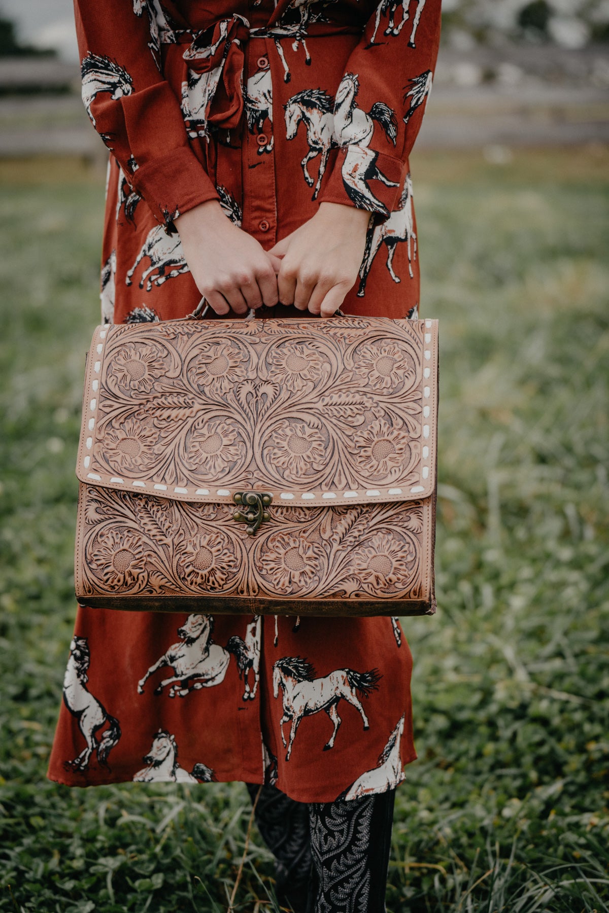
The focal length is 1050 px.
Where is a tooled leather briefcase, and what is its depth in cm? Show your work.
Position in the image: (259, 466)
Endpoints: (80, 478), (434, 456)
Span in the image = sqrt((434 - 80)^2 + (478 - 456)^2) = 355 px
True span: about 37.1 cm
Distance = focal length * true span / span in the image = 1050 * 37.1 / 355 = 109.7 cm
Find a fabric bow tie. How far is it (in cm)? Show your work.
Position in the image: (222, 68)
Endpoints: (221, 19), (223, 128)
Span in the image = sqrt((223 - 221)^2 + (128 - 19)^2) = 109 px
True span: about 11.9 cm
Distance = focal length * true span / span in the image = 1050 * 11.9 / 109 = 114.6 cm
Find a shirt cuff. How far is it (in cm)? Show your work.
Position in the image: (173, 185)
Endpoints: (135, 190), (211, 180)
Span in the image = sqrt((211 - 135)^2 + (190 - 180)^2) = 77 px
True span: about 8.2 cm
Distance = focal length * true span / span in the image = 1050 * 8.2 / 77 = 111.8 cm
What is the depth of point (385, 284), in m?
1.195
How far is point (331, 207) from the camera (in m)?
1.120
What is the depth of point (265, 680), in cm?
124.0
